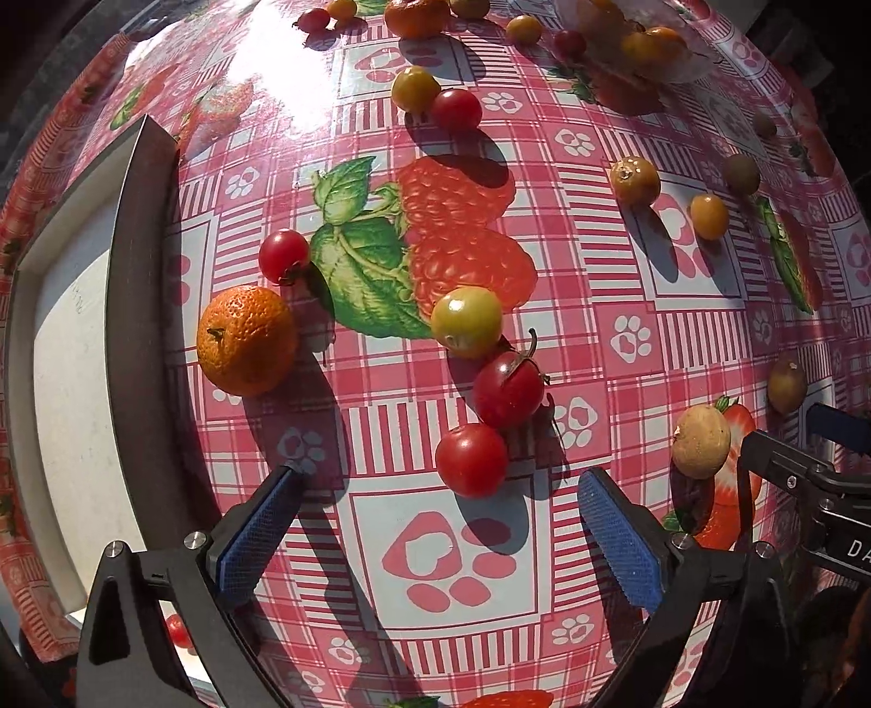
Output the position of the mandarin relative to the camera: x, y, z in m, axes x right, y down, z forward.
(-0.055, -0.009, 0.085)
